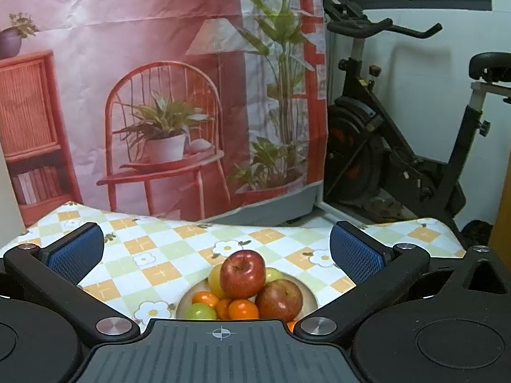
Is the breadth of the red apple seen at <245, 270> smaller than 40 mm? Write 1 for yes and 0 for no. -> 0
The orange seen at <242, 307> is how far from the camera (mm)? -> 394 mm
